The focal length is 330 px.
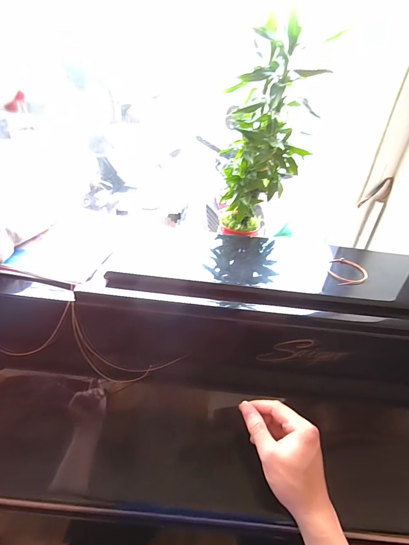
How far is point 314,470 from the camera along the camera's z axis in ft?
1.17

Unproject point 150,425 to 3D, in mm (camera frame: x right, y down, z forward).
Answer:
(-220, 621, 1328)

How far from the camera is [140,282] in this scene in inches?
19.31

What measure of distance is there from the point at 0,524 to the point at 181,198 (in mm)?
1302

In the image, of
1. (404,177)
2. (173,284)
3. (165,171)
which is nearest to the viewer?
(173,284)

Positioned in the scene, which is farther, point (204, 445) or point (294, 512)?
point (204, 445)

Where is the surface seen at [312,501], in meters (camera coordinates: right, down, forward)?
(0.112, 0.238, 0.340)

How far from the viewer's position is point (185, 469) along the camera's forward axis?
50.97 inches

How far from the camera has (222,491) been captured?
1254mm

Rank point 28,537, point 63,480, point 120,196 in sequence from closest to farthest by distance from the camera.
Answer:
1. point 63,480
2. point 28,537
3. point 120,196

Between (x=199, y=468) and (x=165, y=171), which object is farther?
(x=165, y=171)

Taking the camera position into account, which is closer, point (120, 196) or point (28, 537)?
point (28, 537)

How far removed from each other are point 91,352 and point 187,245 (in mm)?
549

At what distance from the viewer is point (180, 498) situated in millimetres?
1268

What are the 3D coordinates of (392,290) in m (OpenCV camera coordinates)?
(0.438, 0.041, 0.763)

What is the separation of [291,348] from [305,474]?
16.4cm

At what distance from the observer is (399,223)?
73.5cm

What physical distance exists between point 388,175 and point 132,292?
655mm

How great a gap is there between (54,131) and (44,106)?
0.28 m

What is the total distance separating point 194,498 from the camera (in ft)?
4.13

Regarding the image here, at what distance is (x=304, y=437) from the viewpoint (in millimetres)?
366

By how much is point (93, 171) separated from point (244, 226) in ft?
3.87

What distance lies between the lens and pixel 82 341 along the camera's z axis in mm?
434
